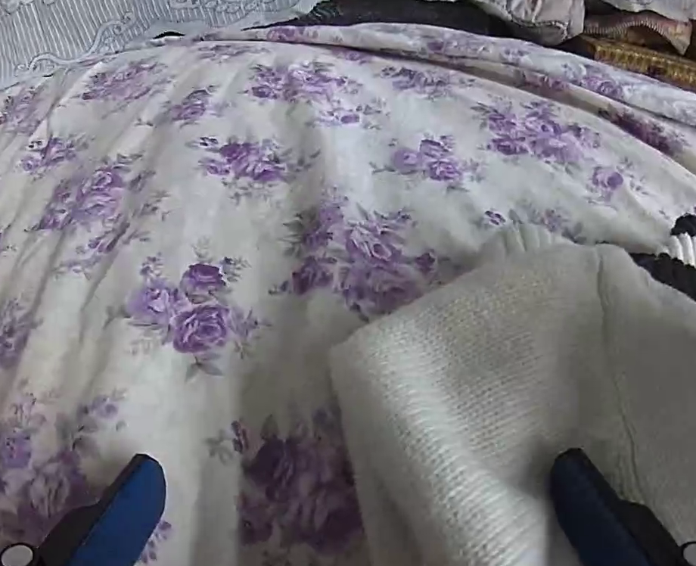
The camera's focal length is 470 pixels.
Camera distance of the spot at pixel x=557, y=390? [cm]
11.0 cm
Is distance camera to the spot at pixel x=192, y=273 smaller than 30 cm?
yes
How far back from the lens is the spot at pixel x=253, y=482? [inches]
4.9 in
